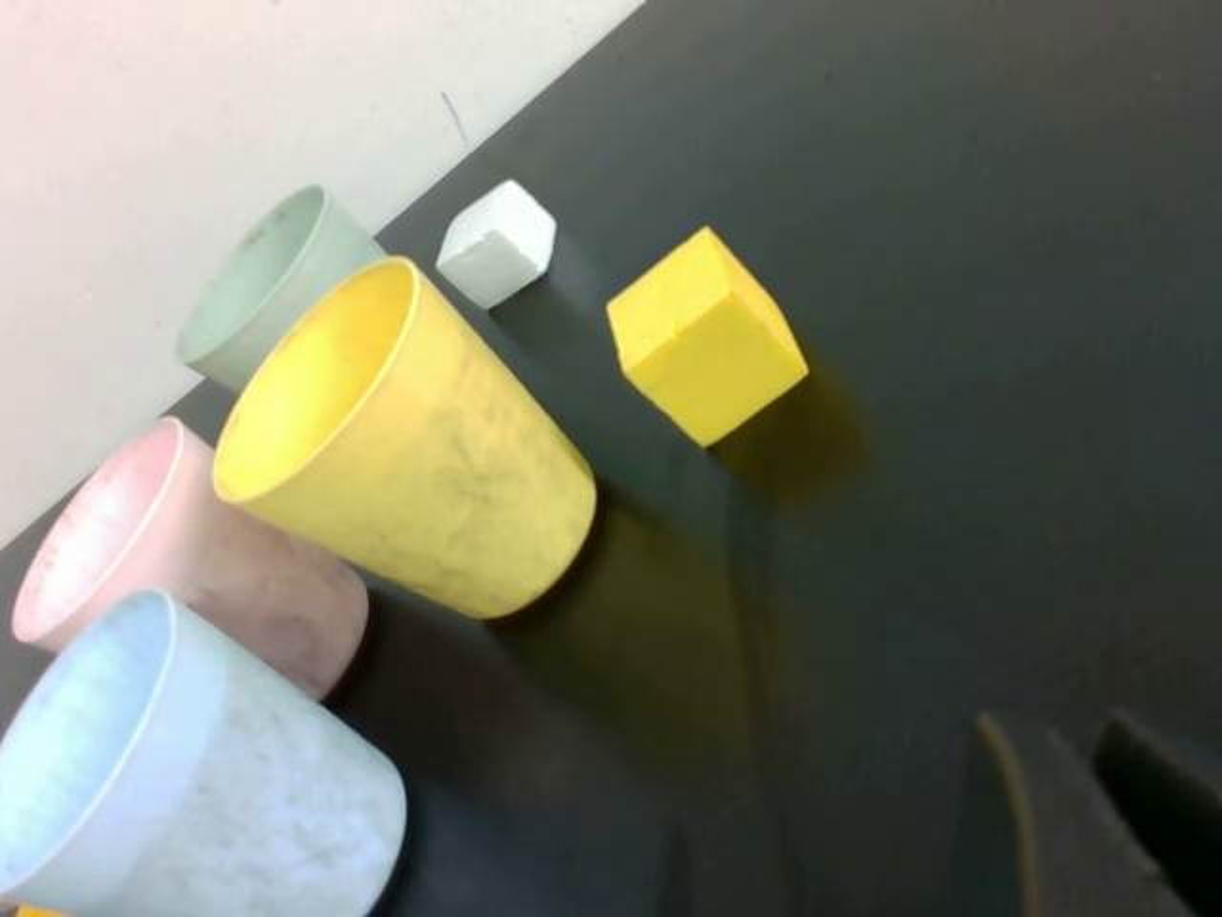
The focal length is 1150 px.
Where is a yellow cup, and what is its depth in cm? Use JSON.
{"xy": [384, 438], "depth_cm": 27.6}
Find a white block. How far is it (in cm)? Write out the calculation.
Pixel: (499, 243)
Edge pixels: (458, 287), (540, 205)
Apparent span = sqrt((540 - 458)^2 + (287 - 205)^2) = 116 px
Real span ≈ 4.7 cm
Distance = focal length * real span / apparent span = 1150 * 4.7 / 116 = 46.6 cm
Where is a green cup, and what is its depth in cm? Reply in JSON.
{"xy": [308, 247], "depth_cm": 37.5}
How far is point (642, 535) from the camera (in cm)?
31.5
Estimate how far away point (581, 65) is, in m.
0.556
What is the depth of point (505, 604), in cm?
32.7
